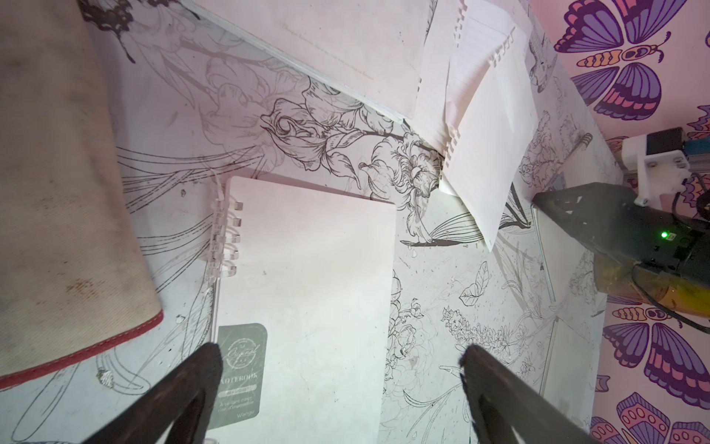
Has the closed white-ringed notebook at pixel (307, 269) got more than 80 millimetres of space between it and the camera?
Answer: Yes
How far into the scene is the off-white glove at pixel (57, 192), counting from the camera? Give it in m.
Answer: 0.109
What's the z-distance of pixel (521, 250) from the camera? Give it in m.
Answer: 0.370
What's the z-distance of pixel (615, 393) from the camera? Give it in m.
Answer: 0.569
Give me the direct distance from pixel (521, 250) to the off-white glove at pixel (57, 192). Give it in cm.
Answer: 47.3
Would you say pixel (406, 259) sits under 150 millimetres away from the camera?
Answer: No
